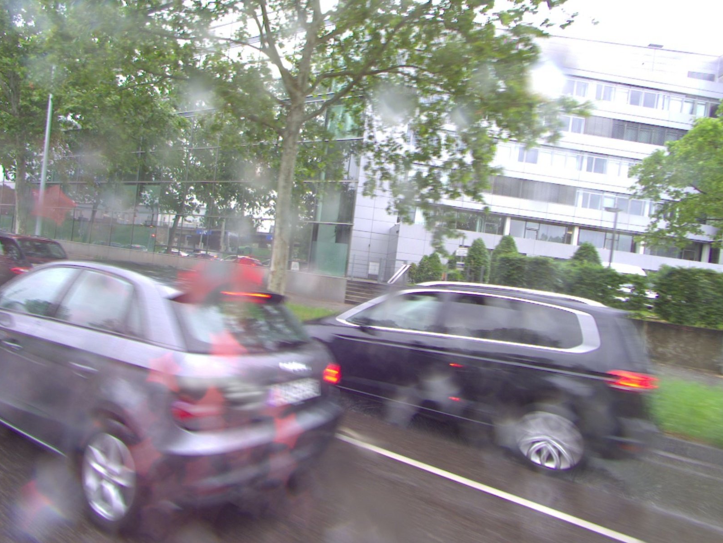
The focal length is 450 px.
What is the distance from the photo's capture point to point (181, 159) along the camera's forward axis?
3659 cm

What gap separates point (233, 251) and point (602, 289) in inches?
724

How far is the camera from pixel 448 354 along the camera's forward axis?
466 centimetres

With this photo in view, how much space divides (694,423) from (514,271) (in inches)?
454

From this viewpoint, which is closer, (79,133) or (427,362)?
(427,362)

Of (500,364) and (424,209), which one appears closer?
(500,364)

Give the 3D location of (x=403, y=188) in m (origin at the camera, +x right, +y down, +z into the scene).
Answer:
(0.98, -1.87, 10.45)

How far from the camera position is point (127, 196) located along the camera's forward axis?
67.0ft

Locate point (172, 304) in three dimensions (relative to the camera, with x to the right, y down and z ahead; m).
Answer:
(-1.14, 0.19, 2.68)

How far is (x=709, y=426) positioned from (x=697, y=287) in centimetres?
1045

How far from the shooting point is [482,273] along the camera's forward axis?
21.6 metres

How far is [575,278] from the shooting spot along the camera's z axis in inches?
646

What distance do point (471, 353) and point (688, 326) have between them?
14.0 m

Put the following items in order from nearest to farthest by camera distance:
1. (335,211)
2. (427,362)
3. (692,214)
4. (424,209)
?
(427,362), (424,209), (692,214), (335,211)

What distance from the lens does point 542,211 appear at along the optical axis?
46596 millimetres

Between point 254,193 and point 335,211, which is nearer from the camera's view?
point 254,193

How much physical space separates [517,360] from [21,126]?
22468 millimetres

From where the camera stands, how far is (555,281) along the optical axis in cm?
1688

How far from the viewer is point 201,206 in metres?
40.3

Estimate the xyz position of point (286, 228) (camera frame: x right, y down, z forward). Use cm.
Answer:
(-195, -105, 1153)

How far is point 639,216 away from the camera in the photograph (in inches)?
1869

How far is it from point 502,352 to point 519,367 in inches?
8.2

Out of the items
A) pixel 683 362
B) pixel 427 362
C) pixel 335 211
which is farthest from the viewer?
pixel 335 211
